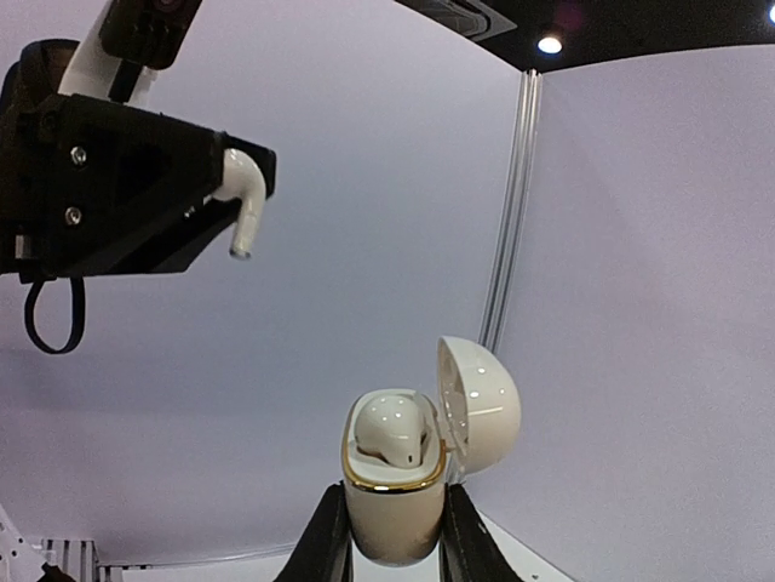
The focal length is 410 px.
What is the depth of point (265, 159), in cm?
12.1
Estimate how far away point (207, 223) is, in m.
0.135
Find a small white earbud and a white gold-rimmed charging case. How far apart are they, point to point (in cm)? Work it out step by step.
Small white earbud: pixel (391, 421), depth ≈ 8.0 cm
White gold-rimmed charging case: pixel (394, 503), depth ≈ 7.3 cm
Gap across the image ≈ 1.5 cm
Depth gap = 8.0 - 7.3 = 0.7 cm
Straight-line distance = √(gap across the image² + depth gap²) = √(1.5² + 0.7²) = 1.7 cm
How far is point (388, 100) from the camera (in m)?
0.601
